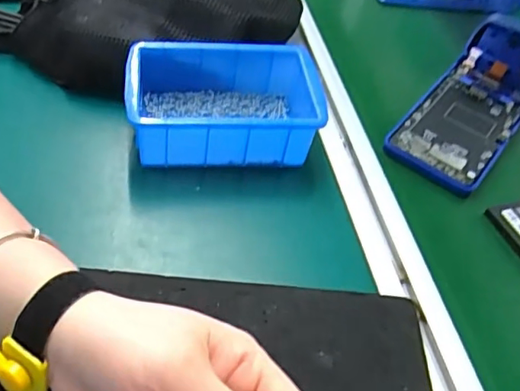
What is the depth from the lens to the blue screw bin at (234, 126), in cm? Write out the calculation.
Edges: (124, 105), (327, 105)
True size across the view ≈ 16.5 cm
Size in pixels = 327 − 124 = 203 px
Focal length ≈ 550 px
Depth = focal length × true size ÷ size in pixels = 550 × 16.5 ÷ 203 = 44.7 cm
